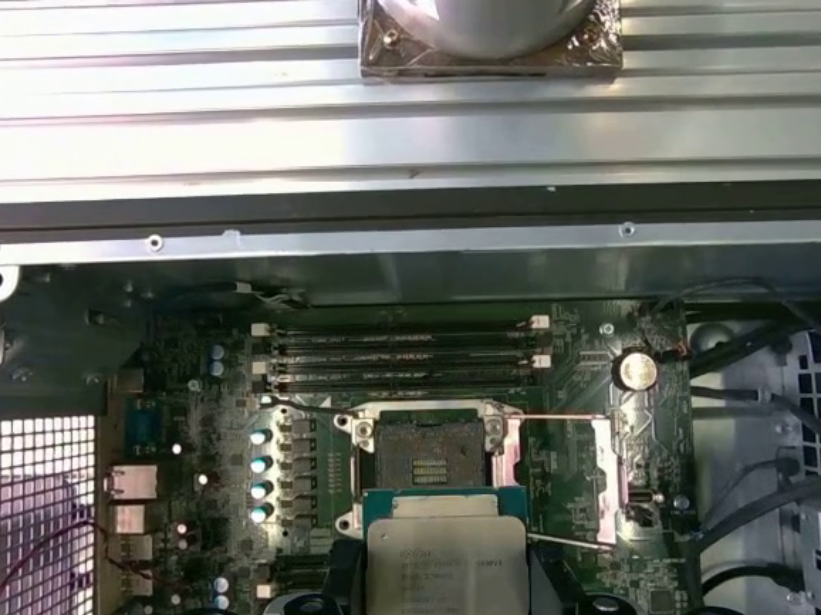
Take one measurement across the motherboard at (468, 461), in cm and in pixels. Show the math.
Physical span ≈ 30.6 cm
Edges: (115, 459), (692, 463)
Span in pixels = √((692 − 115)² + (463 − 459)²) = 577 px
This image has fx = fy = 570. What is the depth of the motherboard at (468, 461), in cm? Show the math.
Depth = focal length × physical span / span in pixels = 570 × 30.6 / 577 = 30.2 cm
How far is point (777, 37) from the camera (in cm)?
34.1
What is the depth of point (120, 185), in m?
0.34
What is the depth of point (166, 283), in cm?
25.1
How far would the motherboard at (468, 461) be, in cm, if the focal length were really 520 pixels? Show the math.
Depth = focal length × physical span / span in pixels = 520 × 30.6 / 577 = 27.6 cm
